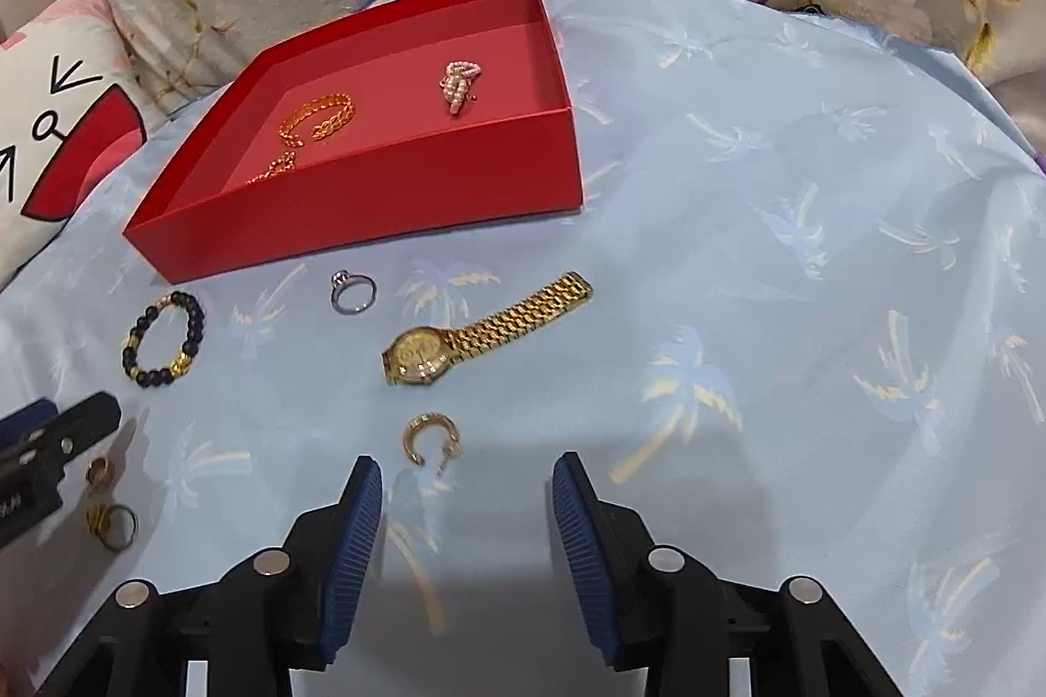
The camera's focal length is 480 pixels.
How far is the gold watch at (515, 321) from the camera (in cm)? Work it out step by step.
Physical span ≈ 8.0 cm
Opposite edges: (384, 368), (591, 295)
Span in the image = √((591 − 384)² + (368 − 295)²) = 219 px
Depth = focal length × physical span / span in the image = 480 × 8.0 / 219 = 17.5 cm
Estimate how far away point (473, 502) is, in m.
0.136
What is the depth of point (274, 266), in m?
0.233
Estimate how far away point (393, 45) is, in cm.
34.3
